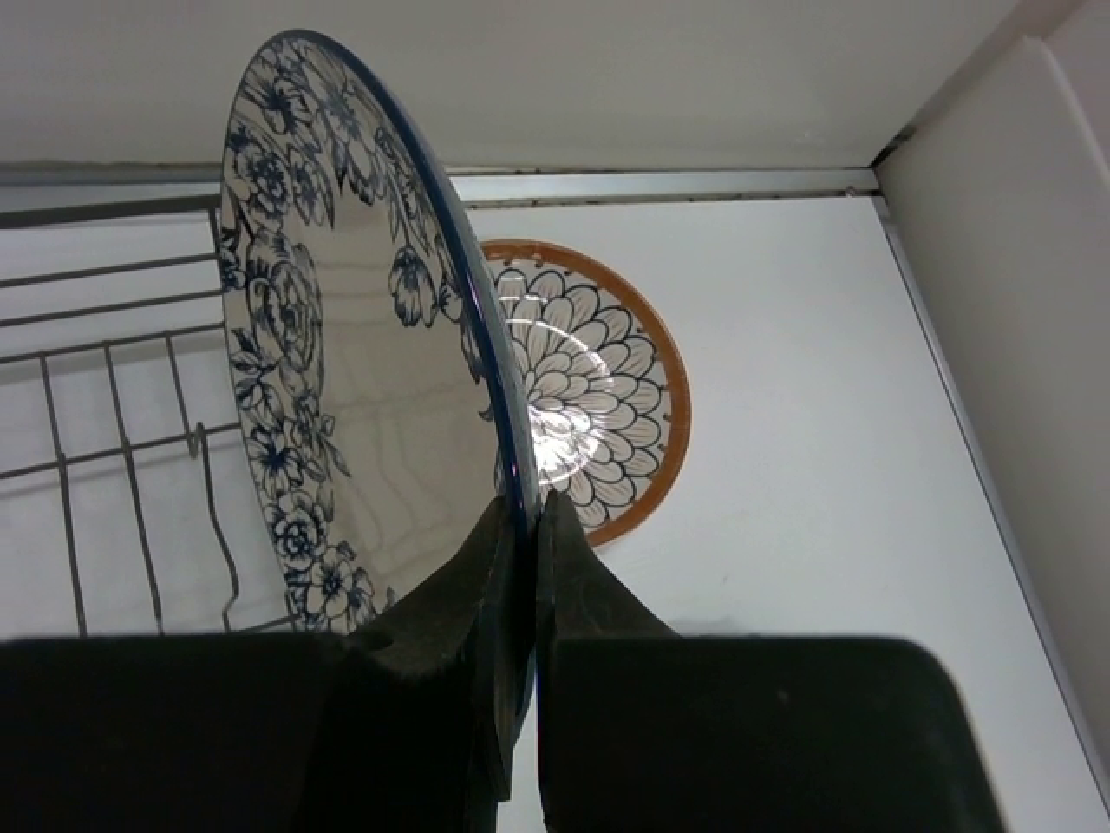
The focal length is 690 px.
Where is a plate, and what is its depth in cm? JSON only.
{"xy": [599, 363], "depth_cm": 46.3}
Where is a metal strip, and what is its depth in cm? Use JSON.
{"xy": [961, 415], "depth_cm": 56.9}
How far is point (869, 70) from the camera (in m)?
0.522
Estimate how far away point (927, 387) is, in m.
0.561
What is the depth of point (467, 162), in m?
0.503
